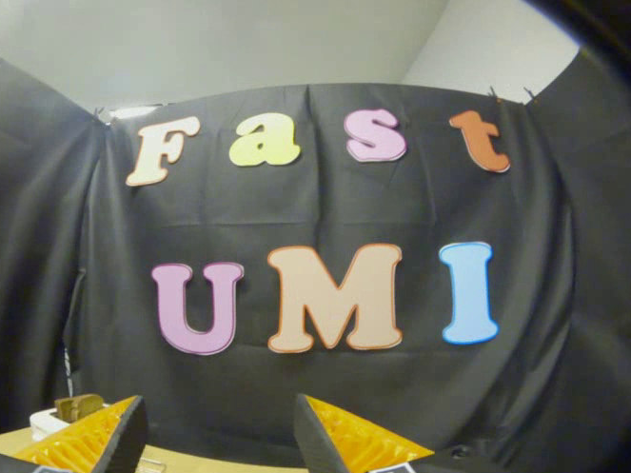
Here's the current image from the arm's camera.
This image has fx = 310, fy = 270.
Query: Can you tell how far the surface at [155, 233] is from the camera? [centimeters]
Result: ~92.9 centimeters
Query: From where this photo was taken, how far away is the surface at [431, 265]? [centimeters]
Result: ~77.2 centimeters
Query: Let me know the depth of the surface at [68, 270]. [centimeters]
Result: ~90.2 centimeters
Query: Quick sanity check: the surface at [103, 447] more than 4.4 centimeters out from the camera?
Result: yes
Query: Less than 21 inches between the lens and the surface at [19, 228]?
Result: no
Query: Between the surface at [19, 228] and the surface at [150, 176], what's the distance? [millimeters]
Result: ~546 millimeters
